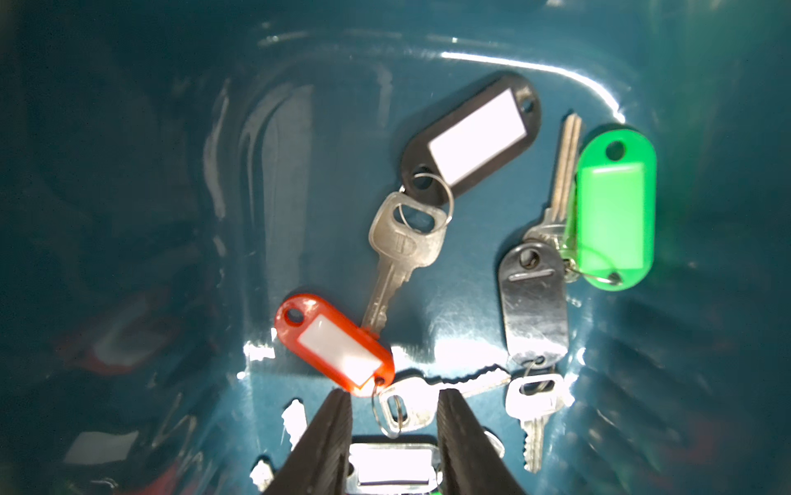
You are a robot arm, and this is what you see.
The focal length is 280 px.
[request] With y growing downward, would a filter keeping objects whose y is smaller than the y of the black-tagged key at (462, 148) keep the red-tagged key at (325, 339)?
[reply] no
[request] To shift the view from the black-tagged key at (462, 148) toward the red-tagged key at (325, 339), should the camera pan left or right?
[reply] left
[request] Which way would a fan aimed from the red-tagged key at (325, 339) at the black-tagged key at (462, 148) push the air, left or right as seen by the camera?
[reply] right
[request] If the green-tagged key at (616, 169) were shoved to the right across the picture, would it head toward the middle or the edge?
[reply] the edge
